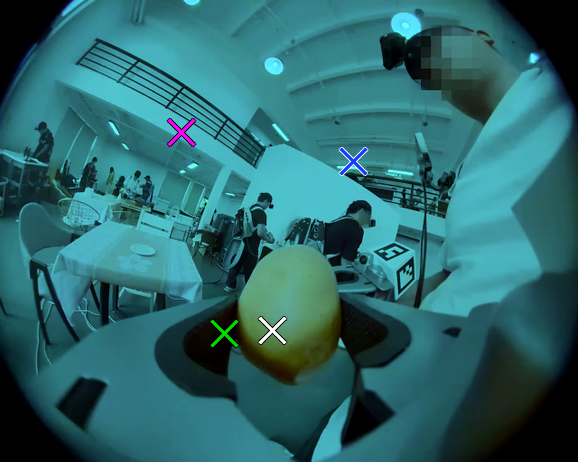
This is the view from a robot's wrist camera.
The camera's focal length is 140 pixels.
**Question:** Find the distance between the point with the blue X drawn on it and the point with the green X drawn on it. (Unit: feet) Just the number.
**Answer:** 26.1

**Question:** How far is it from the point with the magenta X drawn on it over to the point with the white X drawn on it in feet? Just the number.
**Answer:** 13.5

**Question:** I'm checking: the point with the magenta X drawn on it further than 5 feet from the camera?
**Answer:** Yes.

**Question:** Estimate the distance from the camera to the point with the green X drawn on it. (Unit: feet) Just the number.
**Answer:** 0.3

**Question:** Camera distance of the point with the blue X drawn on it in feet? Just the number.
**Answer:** 20.5

